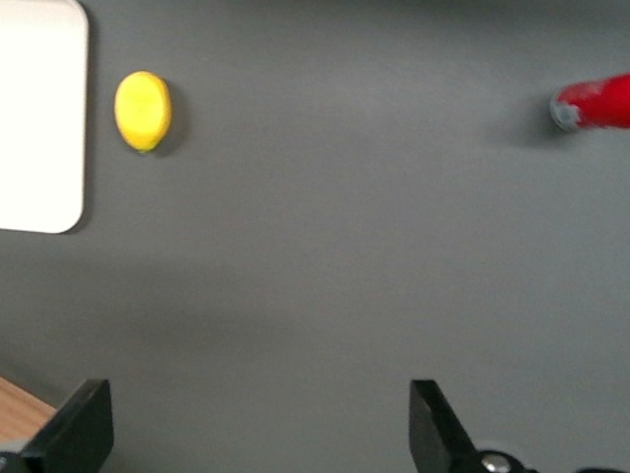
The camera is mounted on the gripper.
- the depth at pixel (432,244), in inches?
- 23.9 in
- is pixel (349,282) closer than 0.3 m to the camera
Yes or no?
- No
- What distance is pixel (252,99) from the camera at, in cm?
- 56.8 cm
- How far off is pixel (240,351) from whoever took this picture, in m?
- 0.623 m
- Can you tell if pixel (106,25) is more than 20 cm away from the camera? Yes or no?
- Yes
